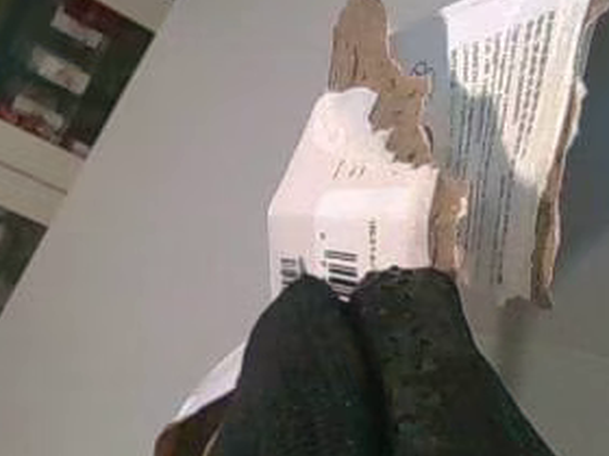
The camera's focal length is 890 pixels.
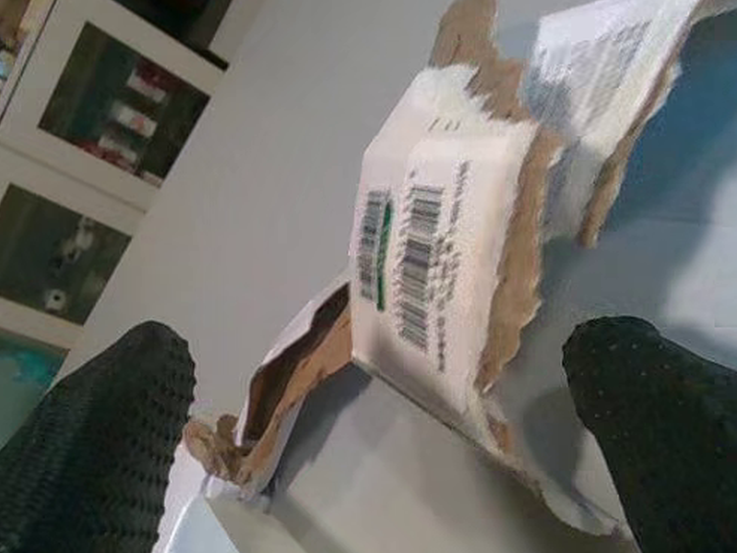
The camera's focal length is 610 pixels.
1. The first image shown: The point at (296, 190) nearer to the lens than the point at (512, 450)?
No.
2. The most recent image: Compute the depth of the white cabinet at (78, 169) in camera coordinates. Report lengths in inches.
Around 48.7 in.
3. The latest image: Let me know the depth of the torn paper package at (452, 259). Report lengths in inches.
Around 4.5 in.
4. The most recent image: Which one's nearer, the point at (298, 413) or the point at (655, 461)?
The point at (655, 461).
